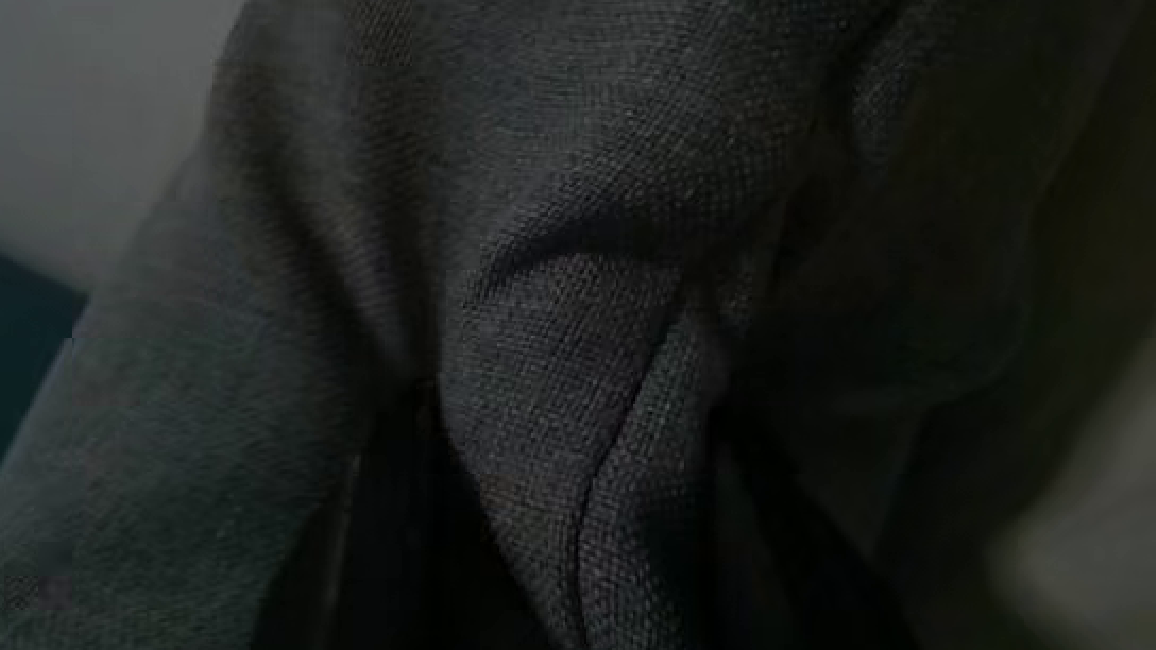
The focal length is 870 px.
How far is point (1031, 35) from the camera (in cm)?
9.2
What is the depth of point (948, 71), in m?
0.086
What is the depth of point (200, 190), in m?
0.110
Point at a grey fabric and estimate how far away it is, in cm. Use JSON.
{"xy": [630, 111], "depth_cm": 8.4}
